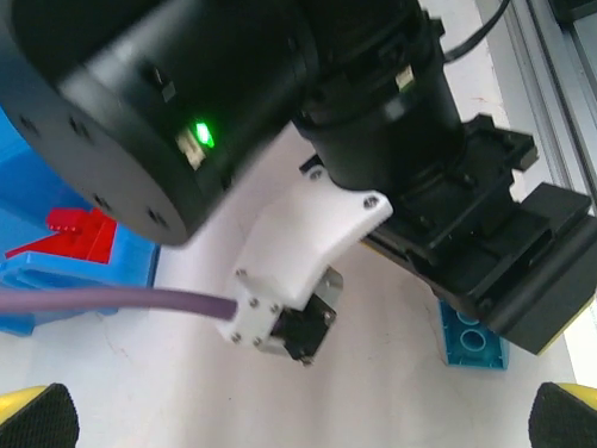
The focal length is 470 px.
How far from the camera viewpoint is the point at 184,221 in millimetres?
105

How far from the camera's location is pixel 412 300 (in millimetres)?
297

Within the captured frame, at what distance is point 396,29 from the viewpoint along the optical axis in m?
0.142

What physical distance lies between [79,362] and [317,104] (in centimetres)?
39.3

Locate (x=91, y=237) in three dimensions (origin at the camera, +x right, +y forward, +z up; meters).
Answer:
(-0.214, 0.480, -0.014)

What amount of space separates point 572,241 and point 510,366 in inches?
4.47

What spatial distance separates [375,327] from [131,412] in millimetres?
218

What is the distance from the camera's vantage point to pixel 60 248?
0.498m

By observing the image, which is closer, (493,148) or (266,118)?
(266,118)

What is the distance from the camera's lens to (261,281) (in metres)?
0.181

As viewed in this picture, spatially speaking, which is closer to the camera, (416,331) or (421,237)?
(421,237)

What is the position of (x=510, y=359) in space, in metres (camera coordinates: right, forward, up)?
(0.116, 0.254, -0.074)

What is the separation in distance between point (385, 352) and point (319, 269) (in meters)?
0.145

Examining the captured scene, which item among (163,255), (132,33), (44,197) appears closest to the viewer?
(132,33)

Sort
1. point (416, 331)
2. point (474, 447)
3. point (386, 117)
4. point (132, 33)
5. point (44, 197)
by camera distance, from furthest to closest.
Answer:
point (44, 197) > point (416, 331) > point (474, 447) > point (386, 117) > point (132, 33)

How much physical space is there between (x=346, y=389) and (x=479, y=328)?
0.304 feet

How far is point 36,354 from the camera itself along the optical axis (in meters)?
0.478

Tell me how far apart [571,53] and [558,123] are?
60 mm

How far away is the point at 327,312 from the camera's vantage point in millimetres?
186

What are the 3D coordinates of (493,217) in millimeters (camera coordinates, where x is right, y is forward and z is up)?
(69, 166, 2)

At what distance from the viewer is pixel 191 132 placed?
0.101 meters

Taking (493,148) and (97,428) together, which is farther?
(97,428)

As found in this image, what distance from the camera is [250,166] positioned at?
0.120 meters
